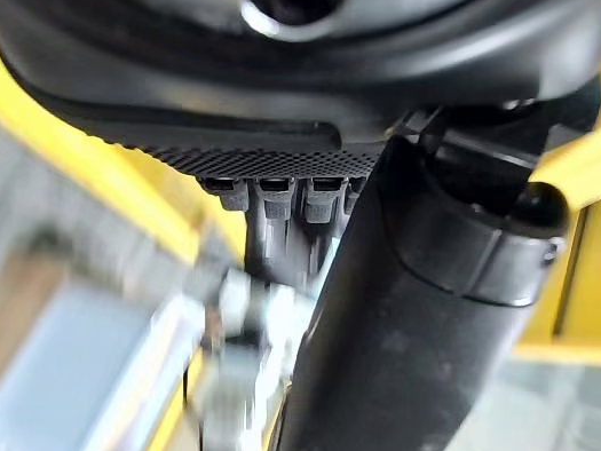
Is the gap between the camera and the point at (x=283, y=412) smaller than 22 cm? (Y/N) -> Y.
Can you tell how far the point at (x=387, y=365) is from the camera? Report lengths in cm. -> 6.8
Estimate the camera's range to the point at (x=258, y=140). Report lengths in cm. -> 6.3
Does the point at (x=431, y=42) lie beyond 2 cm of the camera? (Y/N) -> Y.
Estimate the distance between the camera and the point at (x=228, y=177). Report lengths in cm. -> 10.6
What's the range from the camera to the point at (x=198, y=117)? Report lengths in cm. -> 5.8
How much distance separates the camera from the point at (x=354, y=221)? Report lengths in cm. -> 6.9
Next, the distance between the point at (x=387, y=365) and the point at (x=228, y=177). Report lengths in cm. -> 6.9
